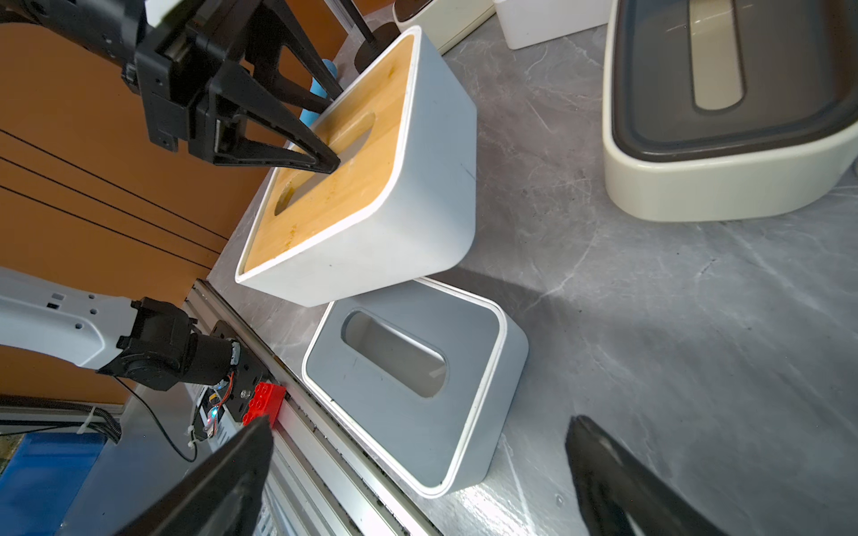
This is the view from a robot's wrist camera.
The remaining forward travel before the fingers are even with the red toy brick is 7.8in.
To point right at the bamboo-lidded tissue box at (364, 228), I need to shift 1.0in left and 1.6in up.
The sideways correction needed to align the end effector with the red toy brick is 7.3in left.
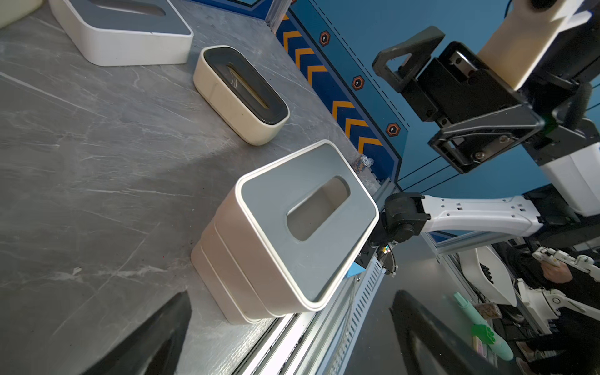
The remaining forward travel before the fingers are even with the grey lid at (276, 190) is 4.4in.
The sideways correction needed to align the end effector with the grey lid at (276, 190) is 0.7in left.
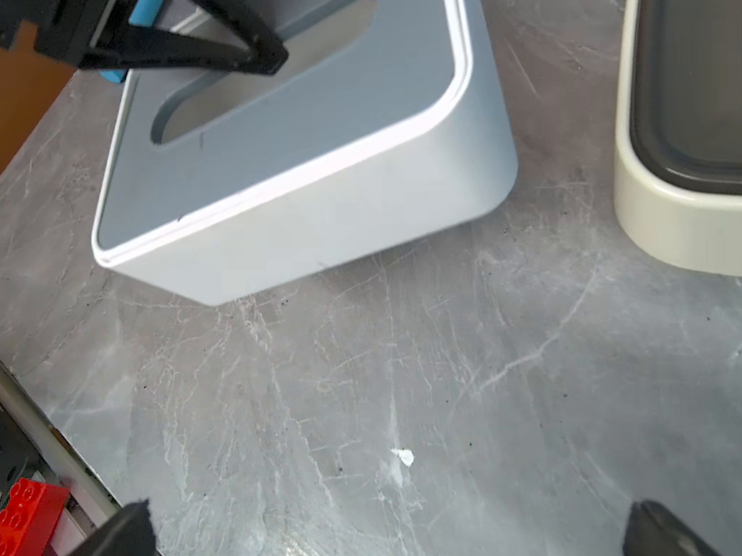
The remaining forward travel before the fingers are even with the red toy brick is 6.0in.
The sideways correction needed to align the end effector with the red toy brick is 9.8in left.
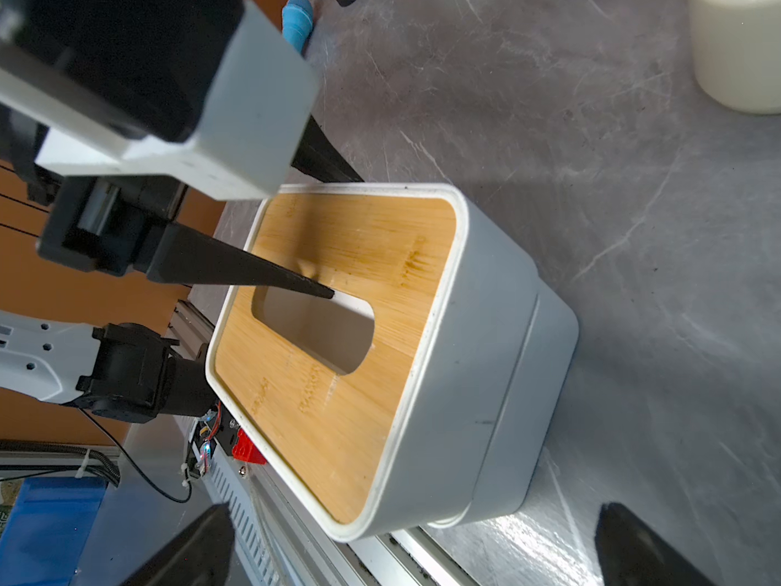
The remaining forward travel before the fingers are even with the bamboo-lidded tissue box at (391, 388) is 1.8in.
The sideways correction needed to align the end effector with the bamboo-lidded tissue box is 0.4in left.
